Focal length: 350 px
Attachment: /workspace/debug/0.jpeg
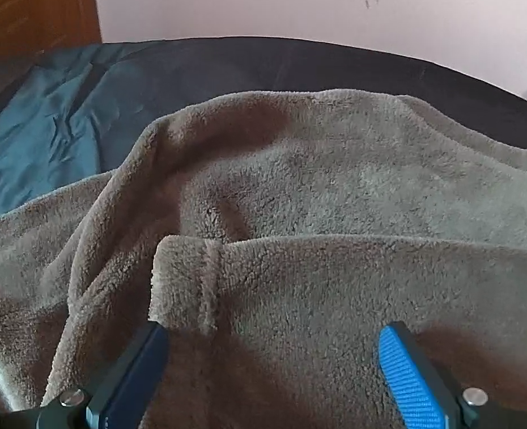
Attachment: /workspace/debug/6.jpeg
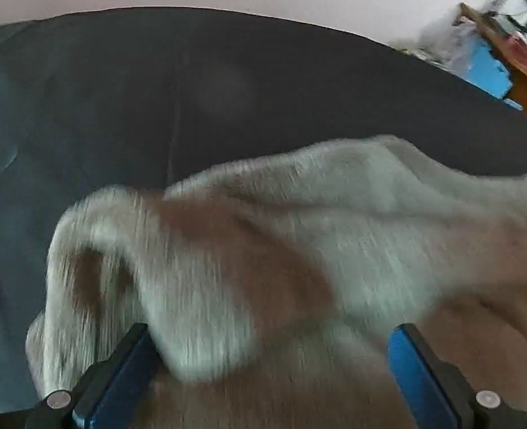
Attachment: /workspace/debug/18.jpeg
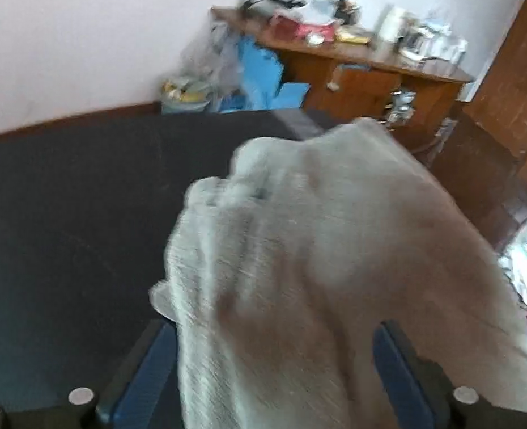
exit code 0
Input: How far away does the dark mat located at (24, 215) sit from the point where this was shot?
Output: 259 millimetres
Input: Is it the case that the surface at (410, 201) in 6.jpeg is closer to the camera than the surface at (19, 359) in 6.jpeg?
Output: nope
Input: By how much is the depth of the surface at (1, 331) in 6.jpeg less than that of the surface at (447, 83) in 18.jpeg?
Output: 1736 millimetres
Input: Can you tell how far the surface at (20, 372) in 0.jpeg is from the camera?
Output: 111 millimetres
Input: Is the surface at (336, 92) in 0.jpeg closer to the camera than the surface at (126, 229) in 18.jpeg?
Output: yep
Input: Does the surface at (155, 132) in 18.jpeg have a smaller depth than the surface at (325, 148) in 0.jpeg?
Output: nope
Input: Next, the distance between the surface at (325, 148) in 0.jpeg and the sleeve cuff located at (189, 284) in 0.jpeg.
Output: 127 millimetres
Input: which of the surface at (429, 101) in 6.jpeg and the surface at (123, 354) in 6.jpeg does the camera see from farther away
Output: the surface at (429, 101) in 6.jpeg
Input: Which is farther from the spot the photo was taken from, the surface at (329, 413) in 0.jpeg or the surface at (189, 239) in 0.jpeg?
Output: the surface at (189, 239) in 0.jpeg
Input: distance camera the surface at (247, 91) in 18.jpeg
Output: 1487 millimetres
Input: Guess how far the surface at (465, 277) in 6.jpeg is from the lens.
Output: 162 millimetres
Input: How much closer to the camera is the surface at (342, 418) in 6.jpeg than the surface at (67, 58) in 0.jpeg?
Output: 266 millimetres
